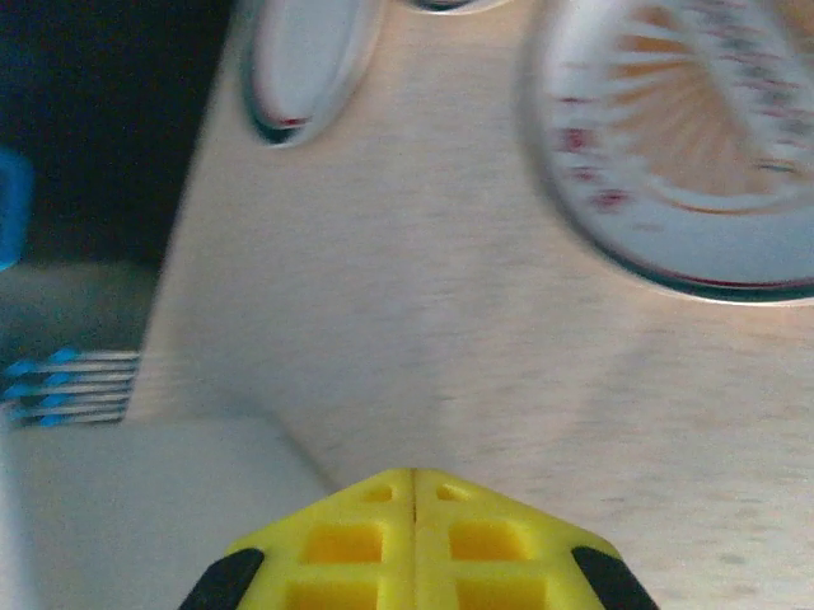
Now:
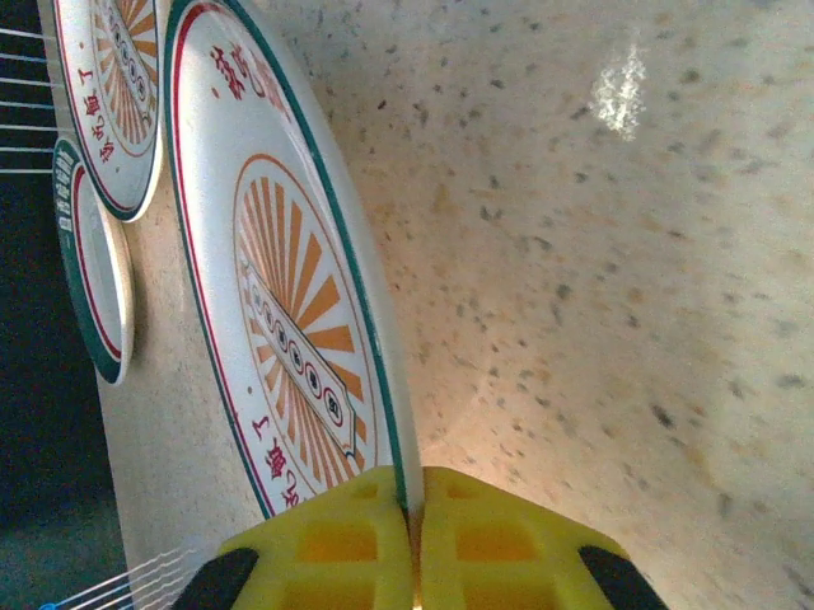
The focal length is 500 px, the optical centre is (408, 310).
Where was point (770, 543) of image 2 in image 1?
out of view
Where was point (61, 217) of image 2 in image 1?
out of view
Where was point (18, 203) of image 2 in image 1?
out of view
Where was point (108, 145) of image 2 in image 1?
out of view
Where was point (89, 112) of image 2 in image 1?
out of view
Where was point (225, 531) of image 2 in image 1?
[374, 298]
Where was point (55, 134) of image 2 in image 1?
out of view
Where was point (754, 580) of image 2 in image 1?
out of view
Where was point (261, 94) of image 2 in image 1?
out of view
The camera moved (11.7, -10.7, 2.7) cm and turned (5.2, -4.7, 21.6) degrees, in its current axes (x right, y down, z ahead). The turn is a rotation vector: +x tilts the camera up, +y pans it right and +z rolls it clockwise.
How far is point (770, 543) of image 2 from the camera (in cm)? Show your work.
In image 1: out of view, so can't triangulate
Depth ≈ 7.8 cm
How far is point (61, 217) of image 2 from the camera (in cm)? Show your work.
In image 1: out of view, so can't triangulate
Depth ≈ 40.9 cm
